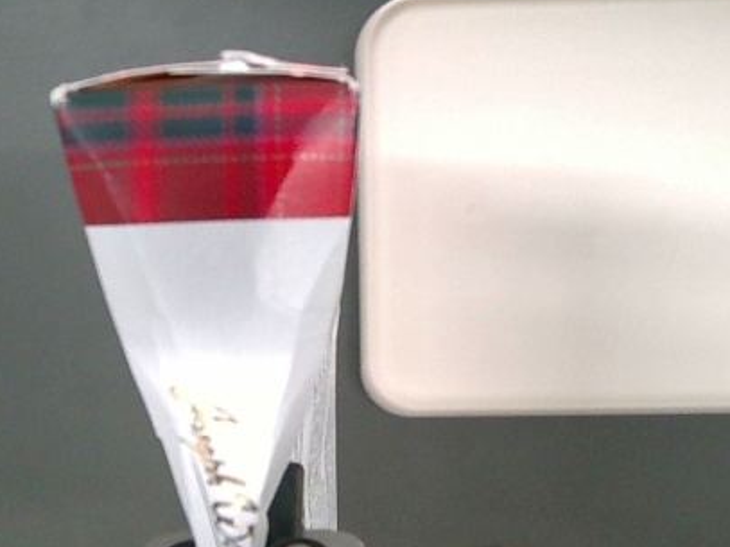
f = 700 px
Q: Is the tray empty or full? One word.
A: Empty
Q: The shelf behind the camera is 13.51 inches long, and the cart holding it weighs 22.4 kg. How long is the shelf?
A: The shelf is 13.51 inches long.
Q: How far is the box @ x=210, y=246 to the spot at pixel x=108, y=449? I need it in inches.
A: 17.0 inches
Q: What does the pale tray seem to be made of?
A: It seems to be made of plastic.
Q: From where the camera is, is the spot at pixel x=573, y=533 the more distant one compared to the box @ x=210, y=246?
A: yep
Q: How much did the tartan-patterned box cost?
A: Can't tell from the photo.
